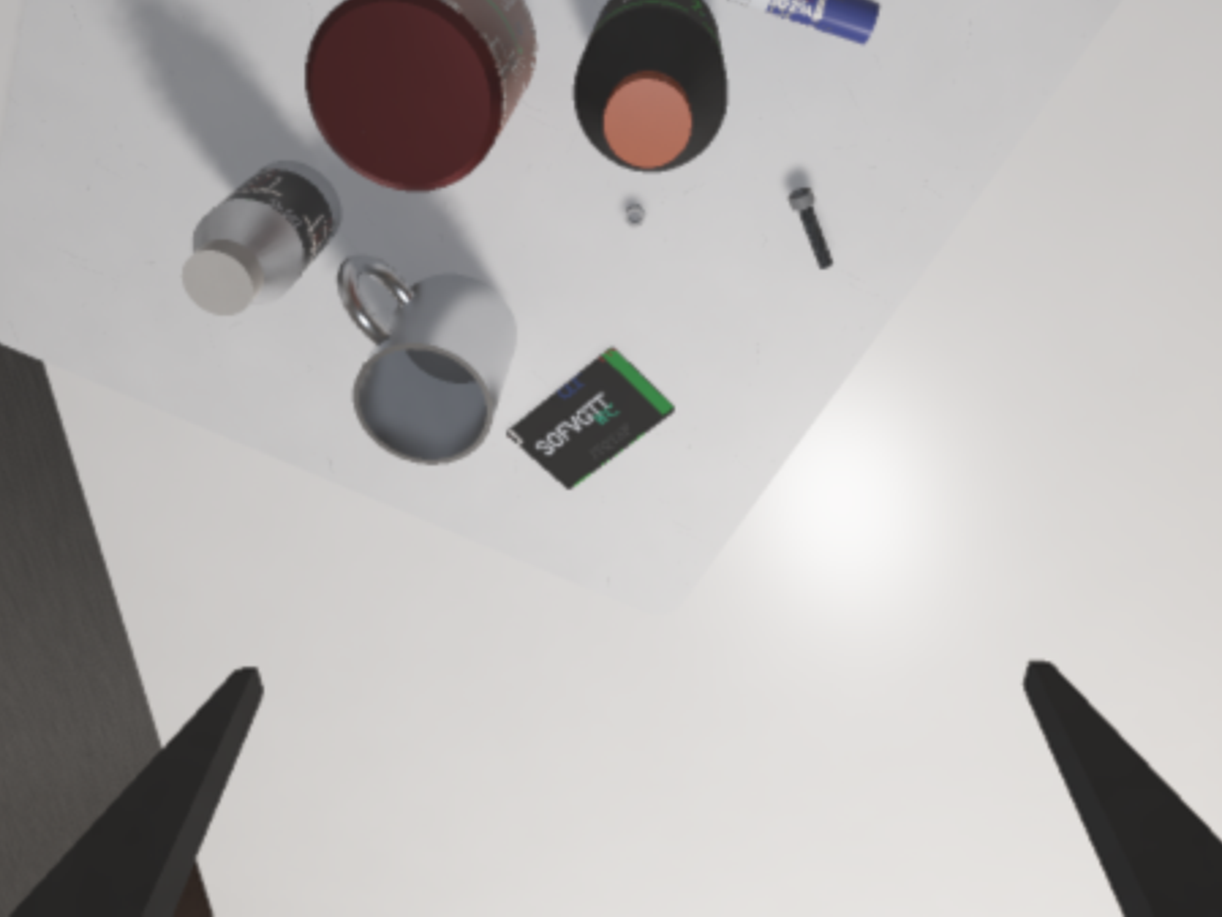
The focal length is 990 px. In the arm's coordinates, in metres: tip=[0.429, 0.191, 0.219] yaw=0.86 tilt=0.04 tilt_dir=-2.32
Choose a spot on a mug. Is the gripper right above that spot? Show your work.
Mug: pixel (420, 385)
Going straight down, the gripper lands at: (667, 129)
Offset right in the picture ~ -0.134 m
Offset up in the picture ~ -0.167 m
Picture right, in the arm's axes = (cos(yaw), sin(yaw)) = (cos(0.86), sin(0.86)) = (0.652, 0.758)
Picture up, in the arm's axes = (-sin(yaw), cos(yaw)) = (-0.758, 0.652)
Move = offset right * picture right + offset up * picture up = -0.134 * (0.652, 0.758) + (-0.167) * (-0.758, 0.652) = (0.039, -0.210) m
Target = tip + move = (0.429, 0.191) + (0.039, -0.210) = (0.468, -0.019) m
Distance to move = sqrt(0.039**2 + (-0.210)**2) = 0.214 m
Lined up (within 0.02 m)? 0.214 >= 0.02, so no
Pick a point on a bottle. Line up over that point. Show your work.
Bottle: pixel (651, 77)
Going straight down, the gripper lands at: (667, 129)
Offset right in the picture ~ -0.006 m
Offset up in the picture ~ 0.017 m
Picture right, in the arm's axes = (cos(yaw), sin(yaw)) = (cos(0.86), sin(0.86)) = (0.652, 0.758)
Picture up, in the arm's axes = (-sin(yaw), cos(yaw)) = (-0.758, 0.652)
Move = offset right * picture right + offset up * picture up = -0.006 * (0.652, 0.758) + 0.017 * (-0.758, 0.652) = (-0.017, 0.007) m
Target = tip + move = (0.429, 0.191) + (-0.017, 0.007) = (0.412, 0.198) m
Distance to move = sqrt((-0.017)**2 + 0.007**2) = 0.018 m
Lined up before the move (within 0.02 m)? 0.018 < 0.02, so yes
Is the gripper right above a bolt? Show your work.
Bolt: pixel (812, 227)
Going straight down, the gripper lands at: (667, 129)
Offset right in the picture ~ 0.071 m
Offset up in the picture ~ -0.080 m
Picture right, in the arm's axes = (cos(yaw), sin(yaw)) = (cos(0.86), sin(0.86)) = (0.652, 0.758)
Picture up, in the arm's axes = (-sin(yaw), cos(yaw)) = (-0.758, 0.652)
Move = offset right * picture right + offset up * picture up = 0.071 * (0.652, 0.758) + (-0.080) * (-0.758, 0.652) = (0.107, 0.002) m
Target = tip + move = (0.429, 0.191) + (0.107, 0.002) = (0.536, 0.193) m
Distance to move = sqrt(0.107**2 + 0.002**2) = 0.107 m
Lined up (within 0.02 m)? 0.107 >= 0.02, so no
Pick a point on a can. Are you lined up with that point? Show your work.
Can: pixel (420, 72)
Going straight down, the gripper lands at: (667, 129)
Offset right in the picture ~ -0.090 m
Offset up in the picture ~ 0.015 m
Picture right, in the arm's axes = (cos(yaw), sin(yaw)) = (cos(0.86), sin(0.86)) = (0.652, 0.758)
Picture up, in the arm's axes = (-sin(yaw), cos(yaw)) = (-0.758, 0.652)
Move = offset right * picture right + offset up * picture up = -0.090 * (0.652, 0.758) + 0.015 * (-0.758, 0.652) = (-0.070, -0.058) m
Target = tip + move = (0.429, 0.191) + (-0.070, -0.058) = (0.359, 0.133) m
Distance to move = sqrt((-0.070)**2 + (-0.058)**2) = 0.091 m
Lined up (within 0.02 m)? 0.091 >= 0.02, so no
